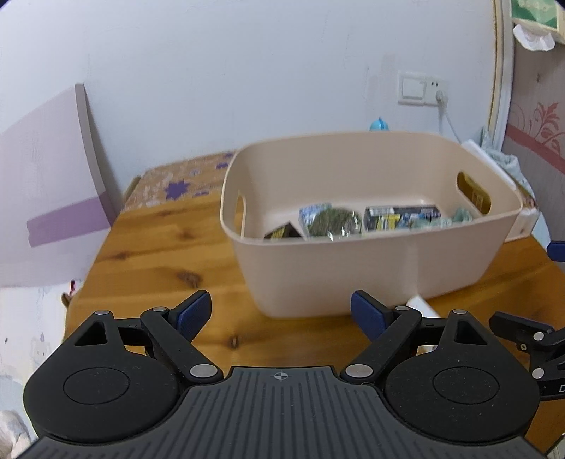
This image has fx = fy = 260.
- How far does the wooden desk near <158, 254> sit from the spot at pixel <288, 298>? Report lengths in cm. Tell me briefly.
- Around 23.1 cm.
- Could you check if the dark printed carton near <401, 215> is closer to the camera than 10 cm? (Y/N)
- N
- Work out how far the spot at pixel <382, 15> is from the black cube-ish box near <281, 232>. Report lengths in cm. Tell me briefly.
- They're about 58.6 cm apart.
